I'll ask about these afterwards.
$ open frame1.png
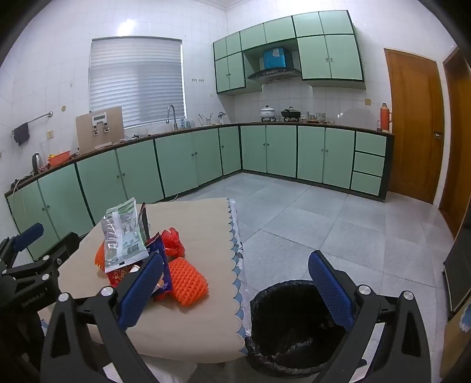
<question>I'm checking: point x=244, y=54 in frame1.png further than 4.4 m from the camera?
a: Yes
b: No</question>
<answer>b</answer>
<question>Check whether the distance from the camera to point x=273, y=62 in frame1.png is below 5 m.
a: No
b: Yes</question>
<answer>b</answer>
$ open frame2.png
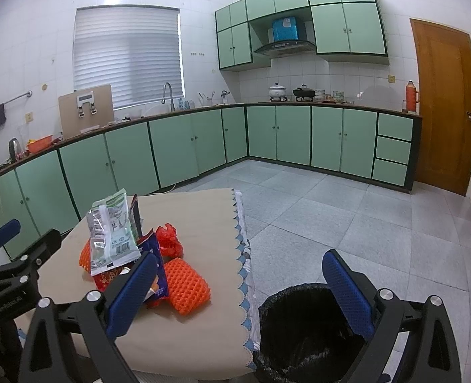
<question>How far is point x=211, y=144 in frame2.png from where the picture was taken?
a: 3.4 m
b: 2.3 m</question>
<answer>b</answer>
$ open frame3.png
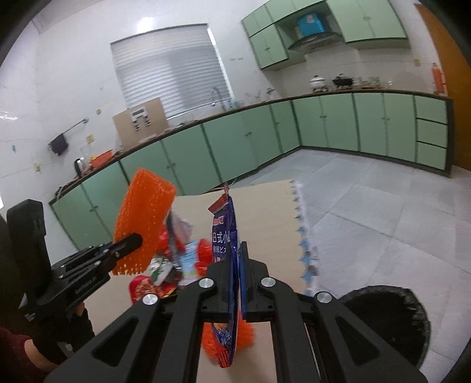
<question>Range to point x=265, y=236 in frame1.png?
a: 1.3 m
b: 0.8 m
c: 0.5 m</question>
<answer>a</answer>
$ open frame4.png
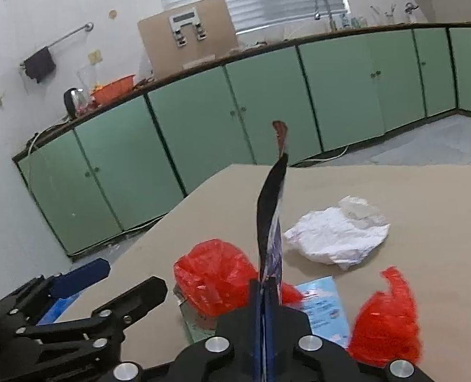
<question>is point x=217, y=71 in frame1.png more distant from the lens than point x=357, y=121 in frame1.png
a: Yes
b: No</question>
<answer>a</answer>
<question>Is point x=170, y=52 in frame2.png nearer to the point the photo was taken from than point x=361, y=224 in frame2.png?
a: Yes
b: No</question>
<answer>b</answer>
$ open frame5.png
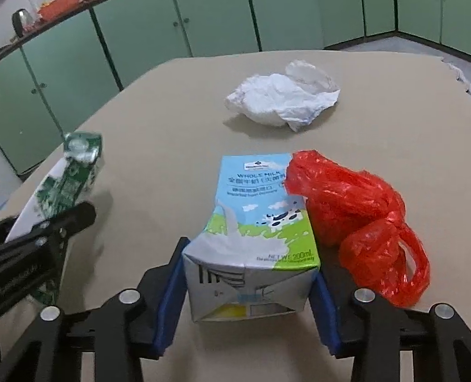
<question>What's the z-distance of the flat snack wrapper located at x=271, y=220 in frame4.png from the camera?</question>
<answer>0.1 m</answer>
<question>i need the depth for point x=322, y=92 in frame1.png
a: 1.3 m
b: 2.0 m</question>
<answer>b</answer>
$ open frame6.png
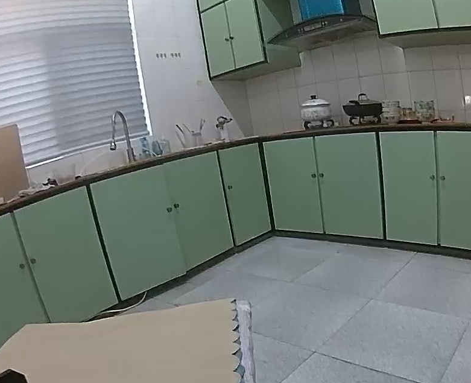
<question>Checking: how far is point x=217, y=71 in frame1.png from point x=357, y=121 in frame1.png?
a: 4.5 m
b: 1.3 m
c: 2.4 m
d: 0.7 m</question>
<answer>c</answer>
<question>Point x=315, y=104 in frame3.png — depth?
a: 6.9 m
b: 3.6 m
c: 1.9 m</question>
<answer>c</answer>
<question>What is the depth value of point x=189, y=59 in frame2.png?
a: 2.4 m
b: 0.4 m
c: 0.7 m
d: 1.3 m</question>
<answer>a</answer>
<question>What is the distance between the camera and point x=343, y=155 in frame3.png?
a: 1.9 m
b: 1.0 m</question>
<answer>a</answer>
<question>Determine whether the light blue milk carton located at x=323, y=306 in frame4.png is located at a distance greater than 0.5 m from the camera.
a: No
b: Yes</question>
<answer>a</answer>
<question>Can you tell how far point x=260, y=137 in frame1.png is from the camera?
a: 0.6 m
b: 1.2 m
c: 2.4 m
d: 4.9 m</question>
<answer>c</answer>
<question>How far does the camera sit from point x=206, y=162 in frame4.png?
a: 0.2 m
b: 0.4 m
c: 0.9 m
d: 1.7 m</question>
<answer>d</answer>
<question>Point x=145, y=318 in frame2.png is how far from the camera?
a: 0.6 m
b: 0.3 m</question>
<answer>b</answer>
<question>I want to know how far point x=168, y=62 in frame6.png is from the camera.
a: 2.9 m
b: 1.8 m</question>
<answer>a</answer>
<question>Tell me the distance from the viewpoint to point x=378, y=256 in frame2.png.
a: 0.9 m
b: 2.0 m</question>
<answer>a</answer>
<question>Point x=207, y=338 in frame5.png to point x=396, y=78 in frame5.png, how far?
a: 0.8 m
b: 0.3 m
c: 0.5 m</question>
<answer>b</answer>
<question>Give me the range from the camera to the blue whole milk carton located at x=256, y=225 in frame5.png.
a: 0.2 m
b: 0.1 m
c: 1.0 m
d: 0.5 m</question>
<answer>b</answer>
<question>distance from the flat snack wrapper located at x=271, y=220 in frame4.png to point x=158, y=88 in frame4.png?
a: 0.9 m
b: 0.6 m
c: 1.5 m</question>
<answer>c</answer>
